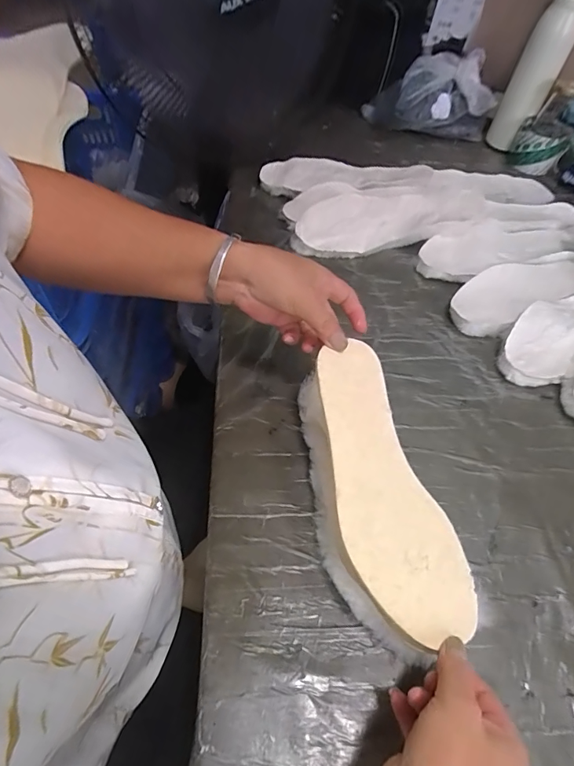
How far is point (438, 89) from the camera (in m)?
0.782
